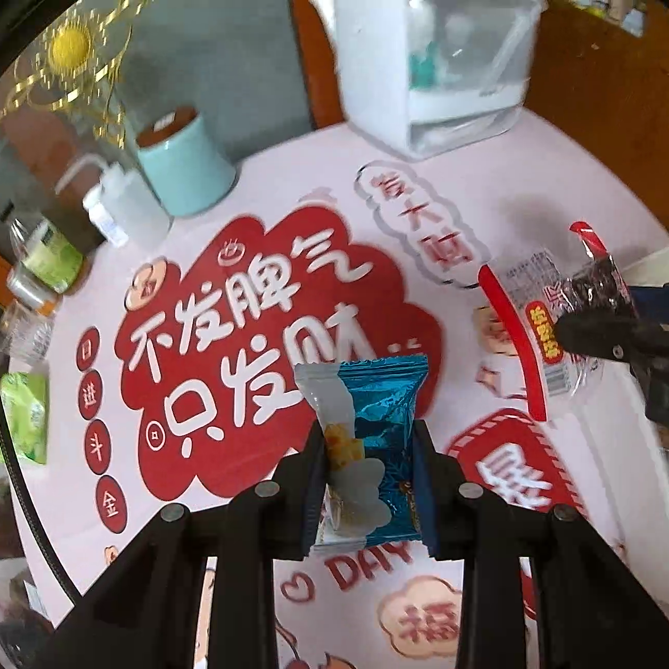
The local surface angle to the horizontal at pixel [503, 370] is 0°.
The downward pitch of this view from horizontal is 64°.
